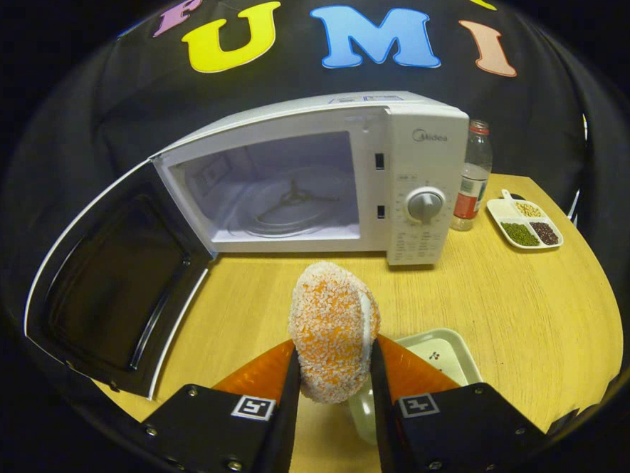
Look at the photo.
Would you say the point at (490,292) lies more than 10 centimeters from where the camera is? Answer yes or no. Yes.
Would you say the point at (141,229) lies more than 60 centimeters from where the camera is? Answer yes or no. No.
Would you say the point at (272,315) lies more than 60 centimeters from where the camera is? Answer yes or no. No.
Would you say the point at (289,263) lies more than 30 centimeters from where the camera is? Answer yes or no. Yes.
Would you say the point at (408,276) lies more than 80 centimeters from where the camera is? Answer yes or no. No.
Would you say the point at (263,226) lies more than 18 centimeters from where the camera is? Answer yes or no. Yes.
